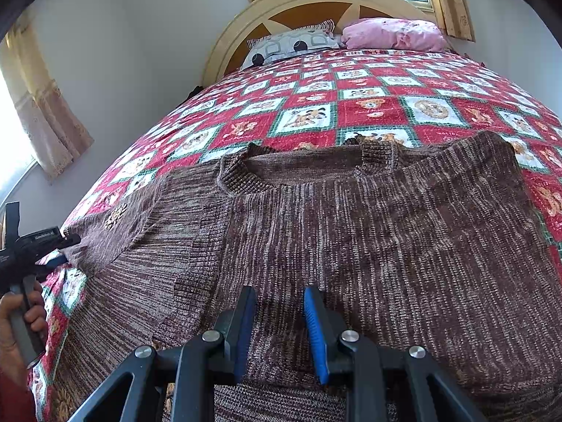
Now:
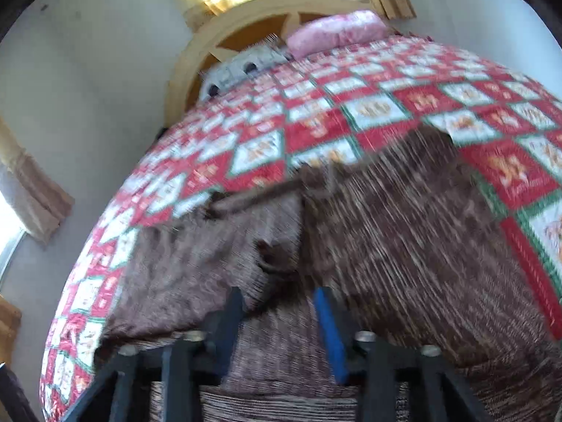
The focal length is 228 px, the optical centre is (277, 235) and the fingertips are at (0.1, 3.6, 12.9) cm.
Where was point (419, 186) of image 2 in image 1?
[484, 189]
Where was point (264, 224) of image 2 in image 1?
[307, 188]
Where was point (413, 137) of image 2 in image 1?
[482, 140]
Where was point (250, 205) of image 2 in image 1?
[294, 165]
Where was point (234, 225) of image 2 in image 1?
[272, 183]
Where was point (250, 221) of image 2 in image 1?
[291, 182]
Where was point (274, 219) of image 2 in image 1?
[319, 184]
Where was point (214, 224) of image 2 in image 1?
[248, 177]
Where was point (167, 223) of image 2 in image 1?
[191, 169]
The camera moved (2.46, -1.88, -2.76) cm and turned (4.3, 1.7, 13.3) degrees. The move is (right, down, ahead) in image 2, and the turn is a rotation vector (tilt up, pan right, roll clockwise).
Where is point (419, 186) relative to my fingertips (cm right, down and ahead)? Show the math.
Same point in image 1: (484, 189)
Lens distortion: too large to triangulate
Estimated depth ≈ 13.9 cm
Right of the camera ≈ 10.3 cm
Down from the camera ≈ -3.5 cm
From the fingertips = (right, down, depth) − fingertips = (10.3, -3.5, 13.9) − (0.1, 3.6, 12.9) = (10.2, -7.1, 1.0) cm
If I closed now, would that point be between the fingertips? no
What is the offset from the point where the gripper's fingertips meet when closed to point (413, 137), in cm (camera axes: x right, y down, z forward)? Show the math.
Same point in image 1: (482, 140)
Lens distortion: too large to triangulate
Estimated depth ≈ 14.7 cm
Right of the camera ≈ 10.9 cm
Down from the camera ≈ -7.8 cm
From the fingertips = (right, down, depth) − fingertips = (10.9, -7.8, 14.7) − (0.1, 3.6, 12.9) = (10.8, -11.4, 1.8) cm
If I closed now, would that point be between the fingertips? no
